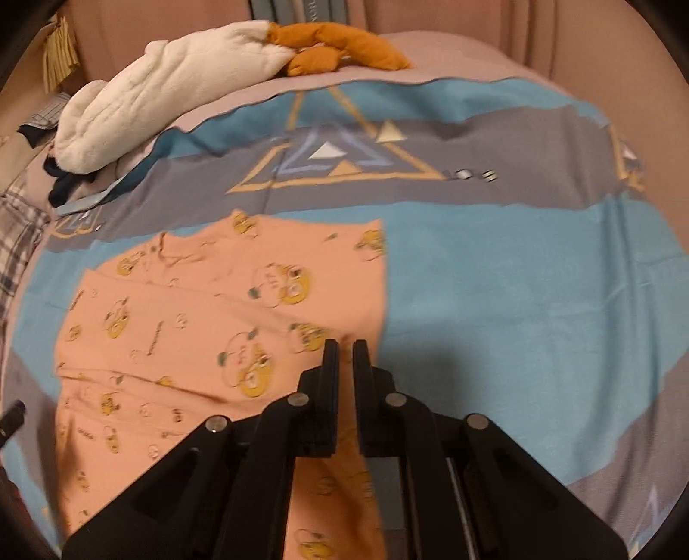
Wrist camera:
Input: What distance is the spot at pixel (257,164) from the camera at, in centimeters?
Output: 28 cm.
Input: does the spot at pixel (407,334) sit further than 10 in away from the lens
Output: No.
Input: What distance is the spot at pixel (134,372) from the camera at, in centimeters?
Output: 15 cm.
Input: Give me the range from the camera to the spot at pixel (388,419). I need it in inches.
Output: 3 in.
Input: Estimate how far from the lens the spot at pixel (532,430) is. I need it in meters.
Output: 0.11 m.
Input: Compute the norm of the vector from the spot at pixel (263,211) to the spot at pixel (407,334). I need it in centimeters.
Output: 17 cm.
